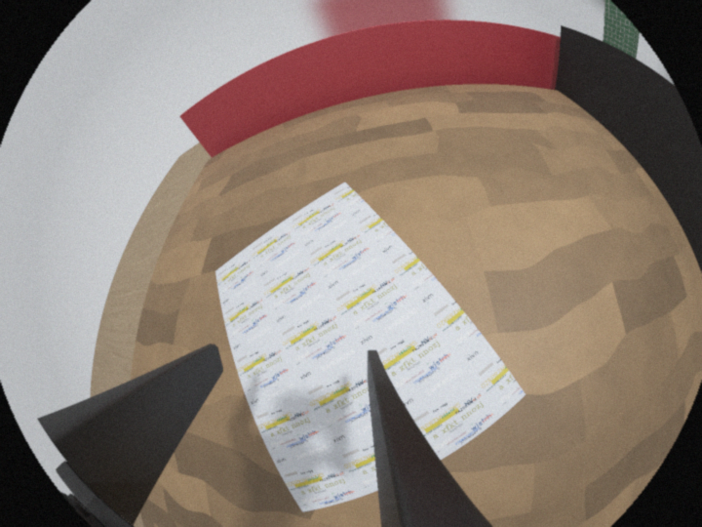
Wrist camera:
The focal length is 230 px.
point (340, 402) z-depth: 160 mm
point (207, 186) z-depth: 421 mm
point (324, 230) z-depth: 251 mm
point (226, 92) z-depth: 389 mm
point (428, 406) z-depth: 141 mm
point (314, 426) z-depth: 154 mm
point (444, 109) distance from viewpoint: 323 mm
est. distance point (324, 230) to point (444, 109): 315 mm
